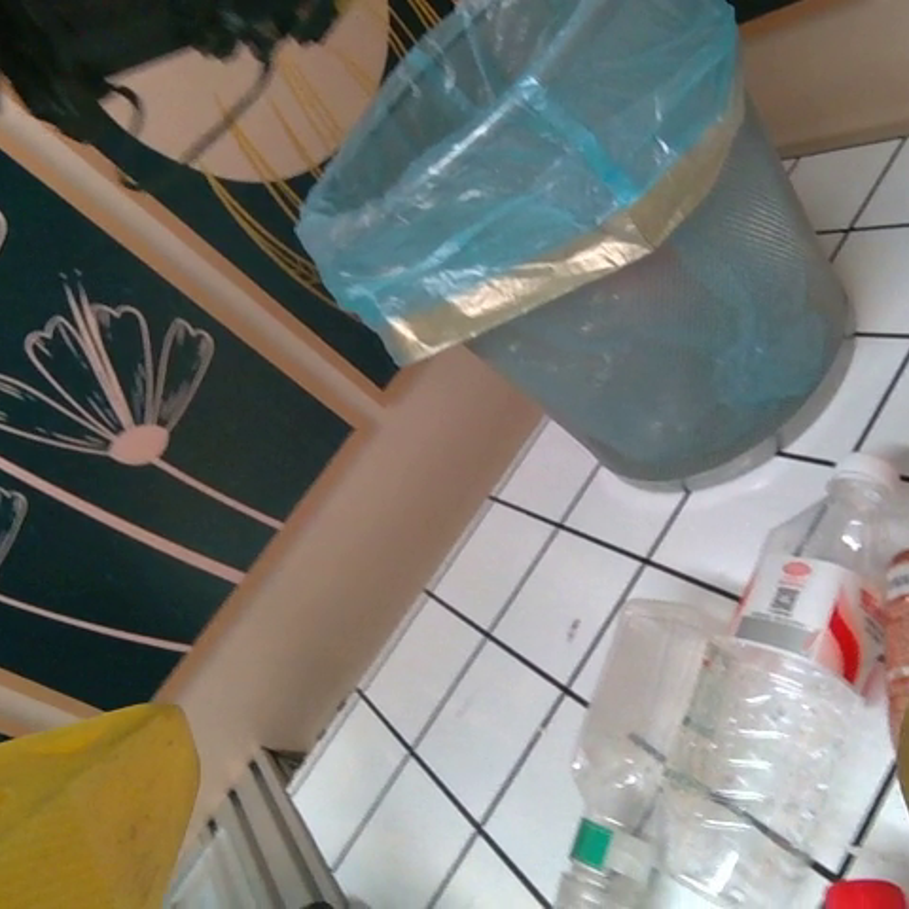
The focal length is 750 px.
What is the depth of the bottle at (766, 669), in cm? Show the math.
Real span ~ 7.4 cm
Edge pixels: (707, 647), (860, 704)
Apparent span = sqrt((860 - 707)**2 + (704 - 647)**2) = 163 px
Depth = focal length * real span / apparent span = 750 * 7.4 / 163 = 34.0 cm
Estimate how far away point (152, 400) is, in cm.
58.2
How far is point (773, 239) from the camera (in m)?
0.40
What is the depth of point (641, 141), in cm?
32.7
